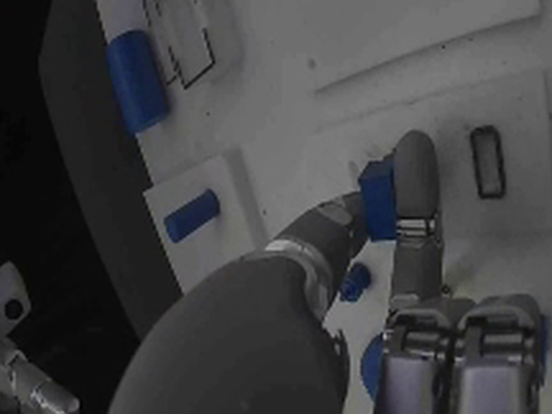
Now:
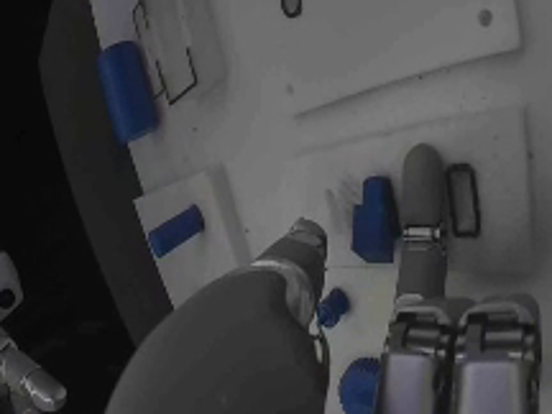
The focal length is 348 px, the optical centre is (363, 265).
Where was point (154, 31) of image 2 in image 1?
[166, 17]
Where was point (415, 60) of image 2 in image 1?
[439, 28]
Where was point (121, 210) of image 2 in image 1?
[129, 204]
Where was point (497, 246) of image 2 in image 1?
[520, 206]
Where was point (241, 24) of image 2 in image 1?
[258, 4]
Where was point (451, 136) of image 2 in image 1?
[475, 101]
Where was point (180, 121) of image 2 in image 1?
[193, 106]
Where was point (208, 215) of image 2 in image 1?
[224, 199]
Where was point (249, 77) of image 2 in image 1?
[266, 56]
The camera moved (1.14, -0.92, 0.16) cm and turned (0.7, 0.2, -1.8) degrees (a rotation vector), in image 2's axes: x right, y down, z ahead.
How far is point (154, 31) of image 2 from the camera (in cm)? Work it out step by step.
Match in image 1: (166, 17)
Lens distortion: too large to triangulate
Depth ≈ 17.6 cm
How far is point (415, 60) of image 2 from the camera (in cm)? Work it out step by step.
Match in image 1: (439, 28)
Lens distortion: too large to triangulate
Depth ≈ 11.7 cm
